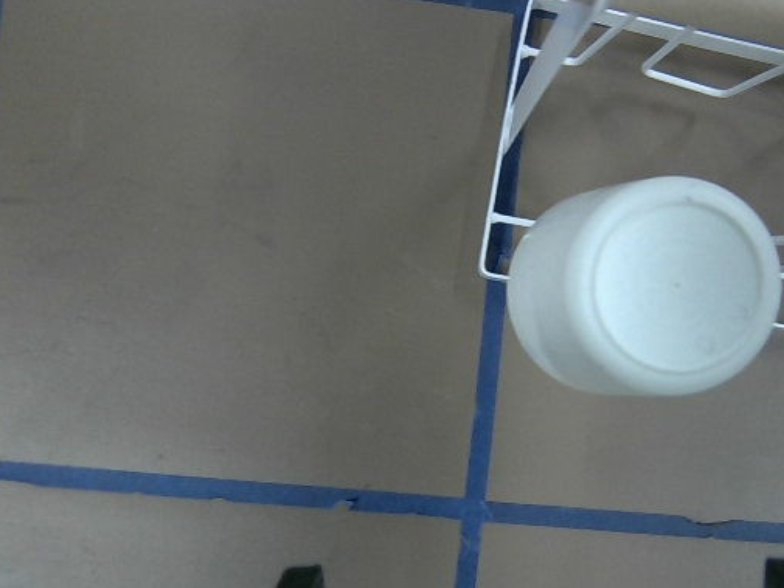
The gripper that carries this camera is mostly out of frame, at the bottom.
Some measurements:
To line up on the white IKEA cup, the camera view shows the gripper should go up.
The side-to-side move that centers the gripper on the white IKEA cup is 28 mm right.
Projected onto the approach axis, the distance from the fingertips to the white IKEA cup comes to 30 mm.
